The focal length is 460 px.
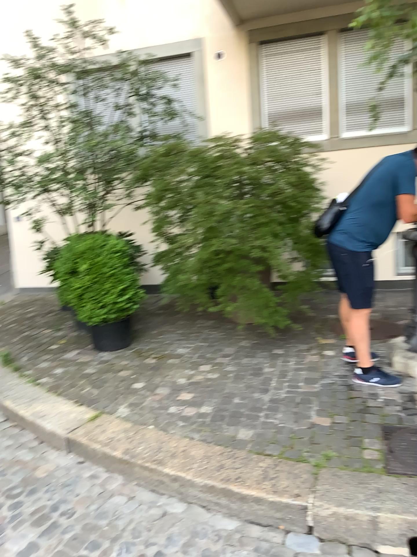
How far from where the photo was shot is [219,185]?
396cm

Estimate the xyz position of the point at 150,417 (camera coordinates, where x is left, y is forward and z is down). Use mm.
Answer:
(380, 2963, 898)

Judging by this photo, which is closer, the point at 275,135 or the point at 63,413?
the point at 63,413

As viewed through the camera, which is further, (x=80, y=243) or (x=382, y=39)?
(x=80, y=243)

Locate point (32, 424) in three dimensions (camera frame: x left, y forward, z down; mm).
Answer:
(1189, 3121, 990)

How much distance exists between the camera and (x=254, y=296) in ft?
13.5

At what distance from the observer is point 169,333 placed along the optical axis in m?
4.64

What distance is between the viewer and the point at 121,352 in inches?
164

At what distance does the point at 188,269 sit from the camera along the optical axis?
429 cm

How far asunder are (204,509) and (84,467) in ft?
2.64

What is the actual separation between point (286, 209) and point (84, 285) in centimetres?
189

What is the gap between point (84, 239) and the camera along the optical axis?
13.8ft

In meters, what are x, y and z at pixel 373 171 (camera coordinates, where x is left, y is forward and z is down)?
(-1.04, 2.94, -0.66)

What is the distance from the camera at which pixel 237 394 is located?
126 inches

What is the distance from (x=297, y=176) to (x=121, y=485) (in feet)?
9.51

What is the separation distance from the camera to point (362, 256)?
2.97 meters

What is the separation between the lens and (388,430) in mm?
2605

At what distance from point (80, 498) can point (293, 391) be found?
4.92ft

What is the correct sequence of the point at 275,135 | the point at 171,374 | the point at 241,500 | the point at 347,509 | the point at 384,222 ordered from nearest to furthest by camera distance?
1. the point at 347,509
2. the point at 241,500
3. the point at 384,222
4. the point at 171,374
5. the point at 275,135

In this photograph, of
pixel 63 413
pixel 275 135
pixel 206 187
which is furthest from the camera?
pixel 275 135

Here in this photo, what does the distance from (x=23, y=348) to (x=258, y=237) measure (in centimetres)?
255

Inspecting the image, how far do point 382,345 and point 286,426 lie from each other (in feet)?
5.09

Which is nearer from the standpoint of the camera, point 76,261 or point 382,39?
point 382,39
